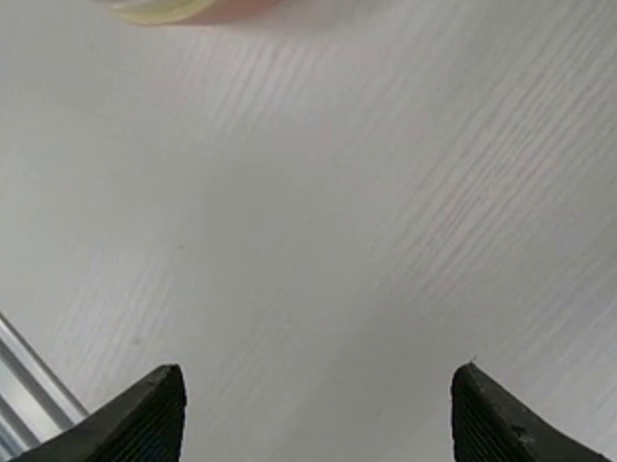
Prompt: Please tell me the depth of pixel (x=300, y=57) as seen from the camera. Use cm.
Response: 29.6

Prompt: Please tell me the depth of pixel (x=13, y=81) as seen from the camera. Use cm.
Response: 38.2

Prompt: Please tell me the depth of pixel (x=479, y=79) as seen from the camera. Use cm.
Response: 26.1

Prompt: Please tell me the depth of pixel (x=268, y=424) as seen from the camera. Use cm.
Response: 33.4

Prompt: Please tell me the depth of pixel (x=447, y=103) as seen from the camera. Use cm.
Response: 26.9

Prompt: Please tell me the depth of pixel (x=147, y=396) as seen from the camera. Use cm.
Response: 12.2

